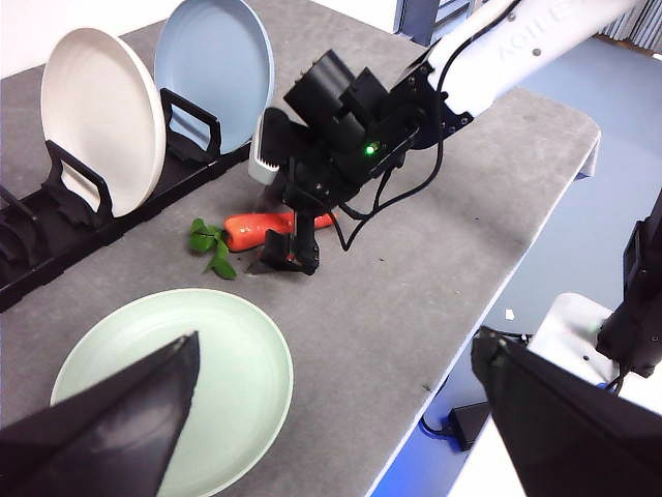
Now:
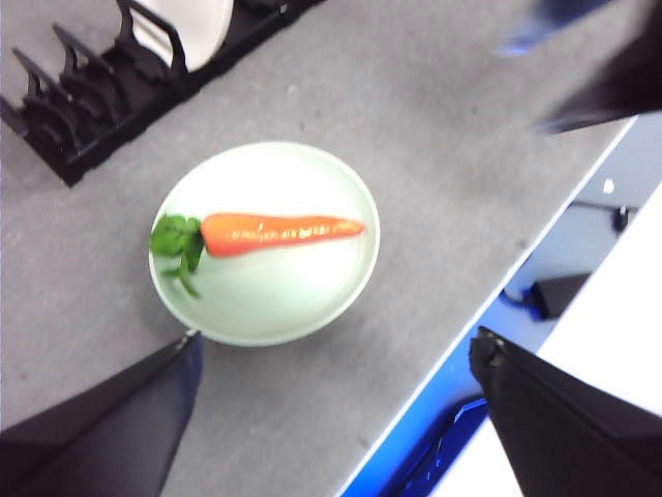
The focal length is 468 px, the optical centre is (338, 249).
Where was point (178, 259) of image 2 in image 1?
hidden
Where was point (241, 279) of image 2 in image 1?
hidden
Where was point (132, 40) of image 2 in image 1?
[60, 185]
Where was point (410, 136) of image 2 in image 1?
[324, 281]
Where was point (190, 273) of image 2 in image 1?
hidden
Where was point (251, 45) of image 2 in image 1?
[179, 194]
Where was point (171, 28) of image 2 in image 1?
[99, 180]
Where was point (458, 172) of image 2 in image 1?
[368, 316]
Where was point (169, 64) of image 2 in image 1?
[95, 209]
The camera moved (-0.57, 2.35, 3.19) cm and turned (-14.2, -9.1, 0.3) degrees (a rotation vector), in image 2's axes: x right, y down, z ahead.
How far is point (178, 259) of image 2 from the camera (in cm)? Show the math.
Match in image 1: hidden, so can't triangulate
Estimated depth ≈ 41.0 cm
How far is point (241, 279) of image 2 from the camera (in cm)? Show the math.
Match in image 1: hidden, so can't triangulate
Estimated depth ≈ 41.5 cm
